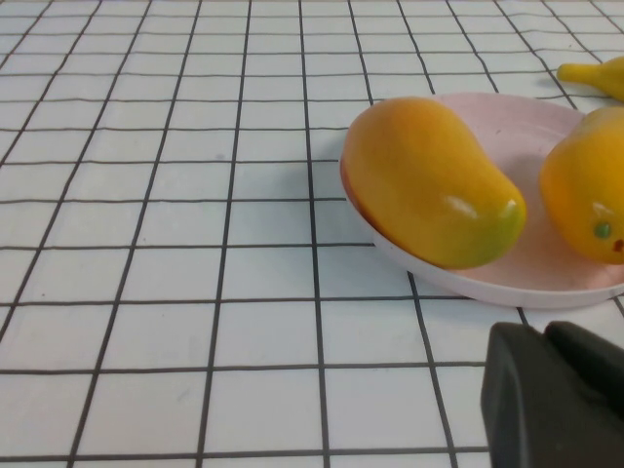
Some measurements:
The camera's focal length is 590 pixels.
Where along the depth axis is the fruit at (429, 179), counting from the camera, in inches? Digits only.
10.4
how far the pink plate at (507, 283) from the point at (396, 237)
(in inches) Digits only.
2.4
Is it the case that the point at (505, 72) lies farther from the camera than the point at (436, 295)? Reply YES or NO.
YES
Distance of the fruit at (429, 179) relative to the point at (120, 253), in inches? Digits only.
6.5
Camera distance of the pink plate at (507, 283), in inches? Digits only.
11.5
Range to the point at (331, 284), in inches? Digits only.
11.6
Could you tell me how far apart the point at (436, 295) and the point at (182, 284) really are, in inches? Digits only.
5.0
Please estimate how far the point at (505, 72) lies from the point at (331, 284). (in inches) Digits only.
10.9
